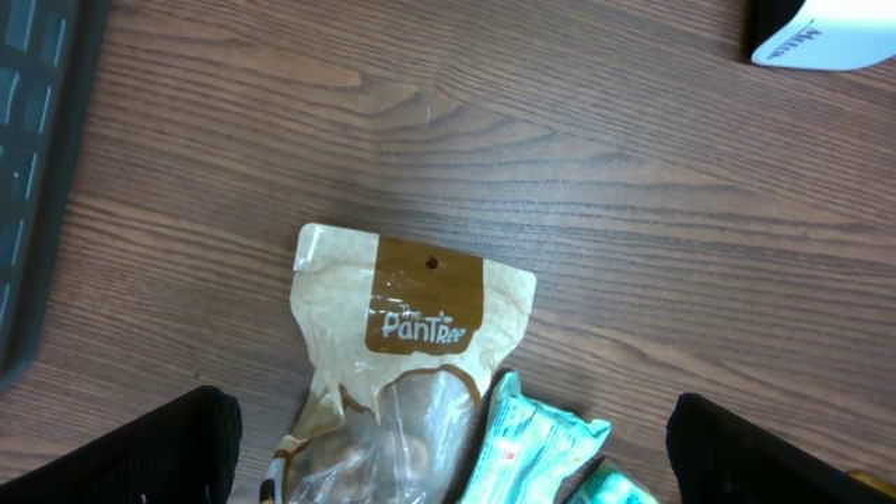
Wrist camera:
Prompt: In the end effector's frame, where vertically is the teal wrapper at (539,443) compared with the gripper's line of pointing?
A) down 15.4 centimeters
B) up 15.4 centimeters
Response: A)

Prompt: Give the distance from the end effector fingertips to the pantree pouch at (412,310).
A) 16.0 centimeters
B) 26.1 centimeters
Response: A)

Prompt: The teal wrapper at (539,443) is how far from the camera?
A) 51.0 centimeters
B) 93.6 centimeters
C) 15.1 centimeters
D) 27.8 centimeters
Response: D)

Prompt: By how much, and which way, is the teal wrapper at (539,443) off to the side of the gripper?
A) right 5.6 centimeters
B) left 5.6 centimeters
Response: A)

